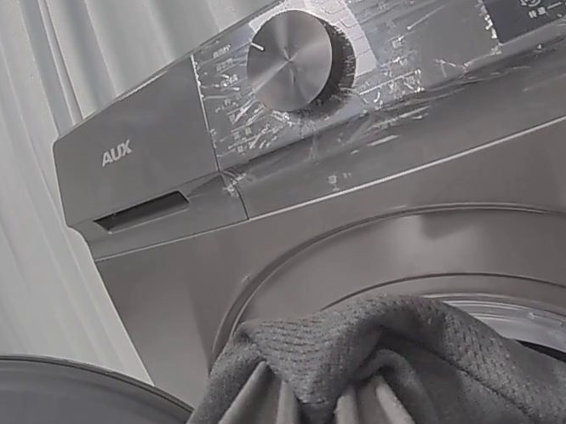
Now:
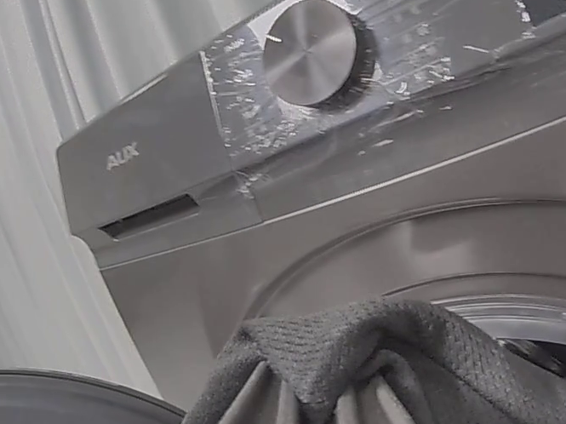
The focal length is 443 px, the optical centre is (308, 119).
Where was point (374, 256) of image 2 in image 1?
[352, 254]
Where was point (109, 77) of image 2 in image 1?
[105, 73]
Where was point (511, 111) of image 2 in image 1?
[479, 121]
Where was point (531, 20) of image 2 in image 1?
[499, 37]
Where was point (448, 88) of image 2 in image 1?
[420, 100]
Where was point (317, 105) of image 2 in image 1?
[297, 111]
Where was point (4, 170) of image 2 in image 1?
[2, 161]
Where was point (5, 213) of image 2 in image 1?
[2, 203]
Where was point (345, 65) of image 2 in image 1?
[323, 75]
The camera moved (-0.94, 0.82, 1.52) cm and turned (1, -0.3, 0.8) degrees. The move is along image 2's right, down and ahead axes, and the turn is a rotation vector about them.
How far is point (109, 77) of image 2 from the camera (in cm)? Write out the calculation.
Same point in image 1: (105, 73)
Lens distortion: too large to triangulate
Estimated depth ≈ 111.2 cm
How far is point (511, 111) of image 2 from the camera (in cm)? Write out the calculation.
Same point in image 1: (479, 121)
Lens distortion: too large to triangulate
Estimated depth ≈ 21.0 cm
